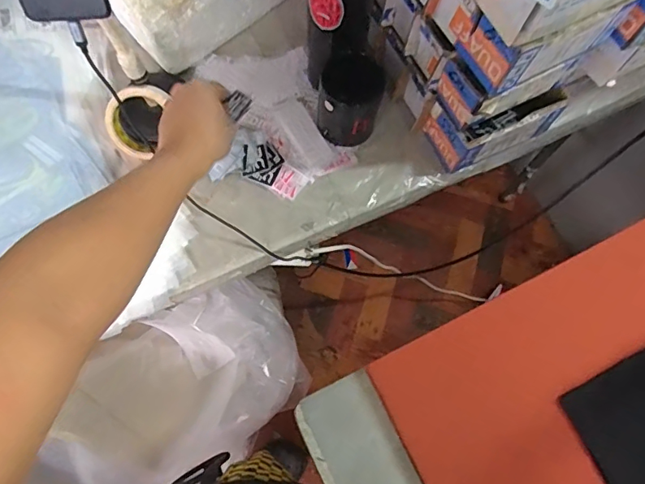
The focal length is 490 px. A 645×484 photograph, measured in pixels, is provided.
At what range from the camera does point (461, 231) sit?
147.3cm

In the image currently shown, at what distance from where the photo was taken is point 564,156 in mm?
1151

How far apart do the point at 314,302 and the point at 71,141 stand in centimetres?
83.6

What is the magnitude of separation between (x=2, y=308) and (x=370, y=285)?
3.823 feet

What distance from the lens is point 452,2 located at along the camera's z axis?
49.3 centimetres

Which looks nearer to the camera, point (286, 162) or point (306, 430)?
point (306, 430)

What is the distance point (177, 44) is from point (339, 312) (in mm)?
883

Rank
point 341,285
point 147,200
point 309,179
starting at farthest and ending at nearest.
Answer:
point 341,285, point 309,179, point 147,200

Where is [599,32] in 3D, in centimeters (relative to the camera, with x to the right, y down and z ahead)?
(28.1, -21.3, 49.3)

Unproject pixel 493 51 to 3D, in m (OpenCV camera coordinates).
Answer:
(0.167, -0.186, 0.473)

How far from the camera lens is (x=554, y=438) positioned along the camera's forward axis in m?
0.432

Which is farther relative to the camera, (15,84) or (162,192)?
(15,84)

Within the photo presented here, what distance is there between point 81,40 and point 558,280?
52.0 centimetres

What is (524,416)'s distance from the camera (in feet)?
1.459

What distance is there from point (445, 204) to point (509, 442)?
3.595ft

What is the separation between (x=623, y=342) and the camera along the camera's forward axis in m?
0.458

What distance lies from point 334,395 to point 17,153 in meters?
0.517

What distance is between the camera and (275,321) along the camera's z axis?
0.963 meters

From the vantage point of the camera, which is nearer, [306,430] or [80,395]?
[306,430]

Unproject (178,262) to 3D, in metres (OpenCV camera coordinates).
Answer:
(-0.184, 0.026, 0.618)

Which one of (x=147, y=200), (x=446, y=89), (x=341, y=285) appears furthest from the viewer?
(x=341, y=285)

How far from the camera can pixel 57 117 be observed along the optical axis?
66.9 centimetres

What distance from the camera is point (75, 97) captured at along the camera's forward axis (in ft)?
2.255
